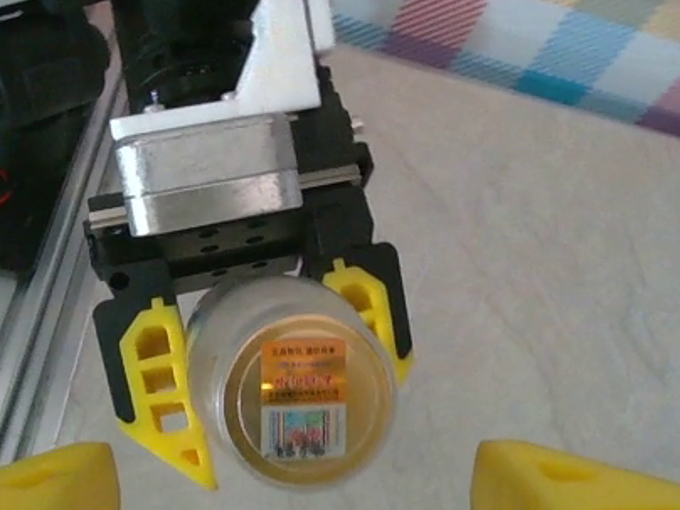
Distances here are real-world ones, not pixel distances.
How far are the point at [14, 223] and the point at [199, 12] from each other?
293 mm
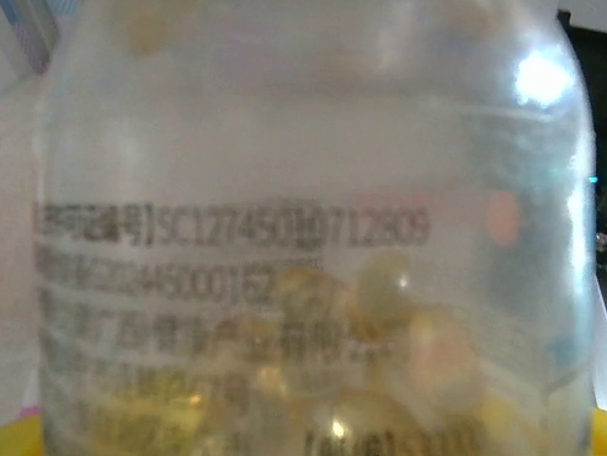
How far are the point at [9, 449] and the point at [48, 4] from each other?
907 mm
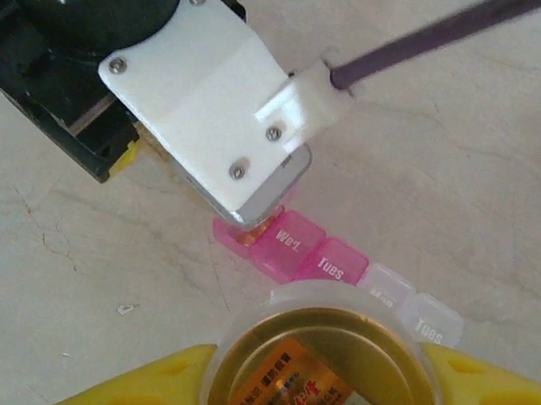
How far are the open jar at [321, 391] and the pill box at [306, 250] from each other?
182 mm
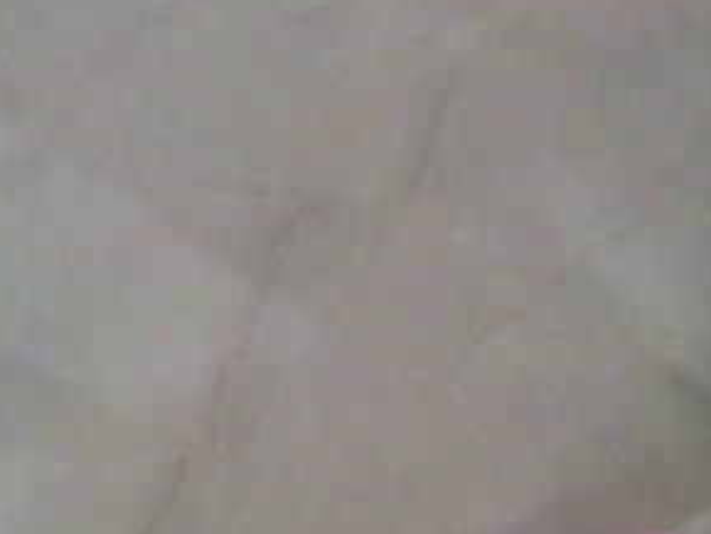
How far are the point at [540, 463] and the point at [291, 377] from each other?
69 mm
